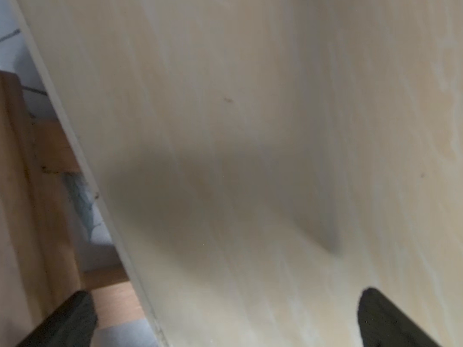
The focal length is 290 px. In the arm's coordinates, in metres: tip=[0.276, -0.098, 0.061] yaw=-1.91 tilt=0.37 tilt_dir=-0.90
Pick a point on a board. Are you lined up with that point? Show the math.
Board: at (337, 69)
Going straight down, the gripper lands at: (219, 290)
Offset right in the picture ≈ 0.042 m
Offset up in the picture ≈ 0.072 m
Picture right, in the arm's axes = (cos(yaw), sin(yaw)) = (cos(-1.91), sin(-1.91)) = (-0.333, -0.943)
Picture up, in the arm's axes = (-sin(yaw), cos(yaw)) = (0.943, -0.333)
Move = offset right × picture right + offset up × picture up = 0.042 × (-0.333, -0.943) + 0.072 × (0.943, -0.333) = (0.054, -0.064) m
Goal = tip + move = (0.276, -0.098) + (0.054, -0.064) = (0.330, -0.162) m
Distance to move = √(0.054² + (-0.064)²) = 0.084 m
Lined up (within 0.02 m)? 0.084 ≥ 0.02, so no
